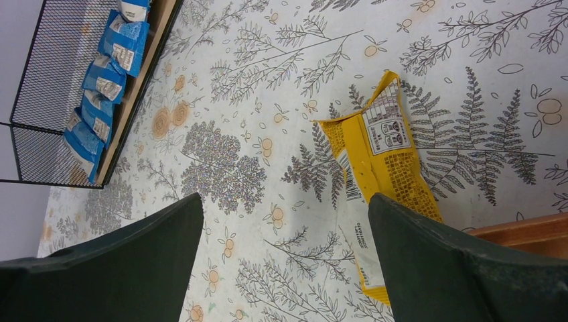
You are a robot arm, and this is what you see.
camera range to the spot at pixel [297, 50] (cm): 24.1
depth reading for the spot at pixel [531, 243] (cm): 10.7
further back: the spot at pixel [347, 183] or the spot at pixel [267, 195]: spot at pixel [267, 195]
depth of the spot at pixel [371, 135] (cm): 16.4
camera-to-spot at pixel [167, 131] distance (cm): 34.4
point-to-point distance the spot at pixel [297, 50]–the spot at pixel [267, 195] (cm): 12.3
the spot at pixel [296, 293] camera depth (cm): 21.3
